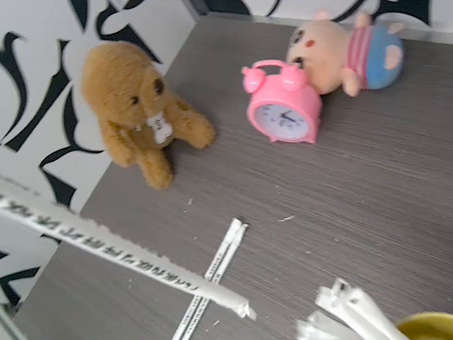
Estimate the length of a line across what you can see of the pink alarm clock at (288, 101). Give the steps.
Physical size: about 10.0 cm
Opposite edges: (250, 101), (321, 101)
Size in pixels = 321 - 250 = 71 px
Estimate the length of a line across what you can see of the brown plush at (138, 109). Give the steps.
Physical size: about 12.0 cm
Opposite edges: (104, 142), (166, 84)
Size in pixels = sqrt((166 - 104)^2 + (142 - 84)^2) = 85 px
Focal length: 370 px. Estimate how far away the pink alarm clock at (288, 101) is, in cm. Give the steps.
Distance from the camera = focal length * physical size / size in pixels = 370 * 10.0 / 71 = 52.1 cm
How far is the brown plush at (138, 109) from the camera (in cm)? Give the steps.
Distance from the camera = focal length * physical size / size in pixels = 370 * 12.0 / 85 = 52.2 cm
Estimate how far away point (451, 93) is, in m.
0.51
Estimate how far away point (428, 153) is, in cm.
49.6
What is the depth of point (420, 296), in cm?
43.3
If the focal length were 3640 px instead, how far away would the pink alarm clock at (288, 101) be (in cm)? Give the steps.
Distance from the camera = focal length * physical size / size in pixels = 3640 * 10.0 / 71 = 512.7 cm
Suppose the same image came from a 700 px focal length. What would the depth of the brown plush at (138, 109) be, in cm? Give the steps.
Distance from the camera = focal length * physical size / size in pixels = 700 * 12.0 / 85 = 98.8 cm
